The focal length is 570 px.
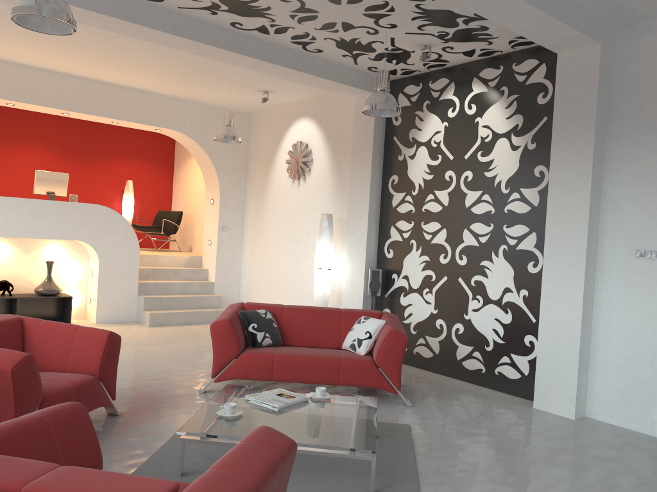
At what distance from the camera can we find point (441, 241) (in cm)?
648

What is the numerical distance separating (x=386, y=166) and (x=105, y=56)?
3.69 metres

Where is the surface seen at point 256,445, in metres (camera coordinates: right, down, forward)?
(-0.27, 0.74, 2.11)

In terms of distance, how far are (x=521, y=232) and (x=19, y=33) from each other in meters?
5.80

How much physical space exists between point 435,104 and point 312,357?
3357mm

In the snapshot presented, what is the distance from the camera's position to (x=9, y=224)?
24.7 ft

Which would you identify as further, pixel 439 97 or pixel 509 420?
pixel 439 97

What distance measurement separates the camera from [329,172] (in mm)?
8080

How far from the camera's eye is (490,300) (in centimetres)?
595

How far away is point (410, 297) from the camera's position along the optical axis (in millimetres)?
6812

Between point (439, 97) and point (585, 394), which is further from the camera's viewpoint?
point (439, 97)

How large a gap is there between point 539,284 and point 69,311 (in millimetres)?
6366

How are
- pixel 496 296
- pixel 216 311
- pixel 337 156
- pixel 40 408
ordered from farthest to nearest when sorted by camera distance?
1. pixel 216 311
2. pixel 337 156
3. pixel 496 296
4. pixel 40 408

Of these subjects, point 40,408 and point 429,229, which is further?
point 429,229

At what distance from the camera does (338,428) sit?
11.6 ft

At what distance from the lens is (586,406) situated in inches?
202

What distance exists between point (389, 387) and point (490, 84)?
11.0 ft

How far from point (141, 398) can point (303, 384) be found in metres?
1.55

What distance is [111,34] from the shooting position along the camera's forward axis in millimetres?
6118

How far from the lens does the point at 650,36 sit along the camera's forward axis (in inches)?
190

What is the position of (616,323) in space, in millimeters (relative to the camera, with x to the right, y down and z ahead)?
(2510, 679, 4953)

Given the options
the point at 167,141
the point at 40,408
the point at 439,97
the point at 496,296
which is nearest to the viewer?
the point at 40,408

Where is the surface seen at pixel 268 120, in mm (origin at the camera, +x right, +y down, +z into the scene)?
(-986, -2071, 9348)
